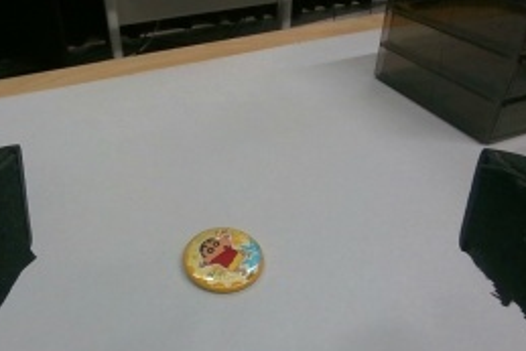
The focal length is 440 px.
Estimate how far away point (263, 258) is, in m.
0.243
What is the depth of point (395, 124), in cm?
35.9
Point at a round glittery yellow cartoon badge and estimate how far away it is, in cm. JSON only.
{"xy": [222, 252], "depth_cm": 24.5}
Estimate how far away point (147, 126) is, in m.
0.374
